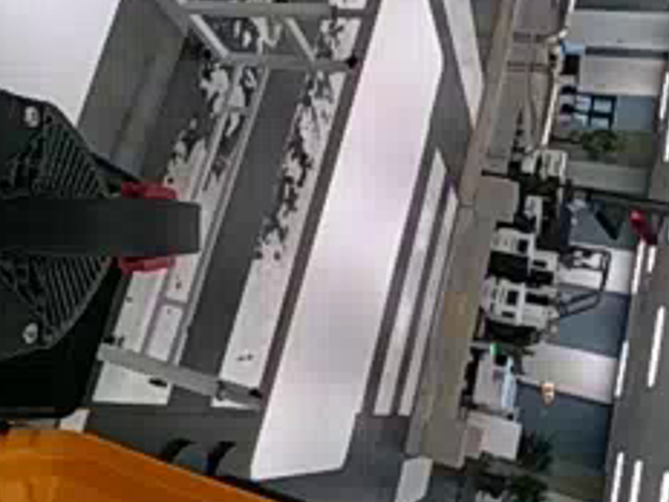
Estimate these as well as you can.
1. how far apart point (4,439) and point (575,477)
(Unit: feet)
About 43.5ft apart.
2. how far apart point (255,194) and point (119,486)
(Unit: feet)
About 6.9ft apart.
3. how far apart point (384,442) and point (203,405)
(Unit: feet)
About 11.1ft apart.
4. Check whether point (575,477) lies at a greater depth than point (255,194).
Yes
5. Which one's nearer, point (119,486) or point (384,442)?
Point (119,486) is closer.
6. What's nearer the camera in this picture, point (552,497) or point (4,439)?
The closer one is point (4,439).
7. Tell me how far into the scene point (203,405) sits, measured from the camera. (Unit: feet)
It's about 7.9ft away.
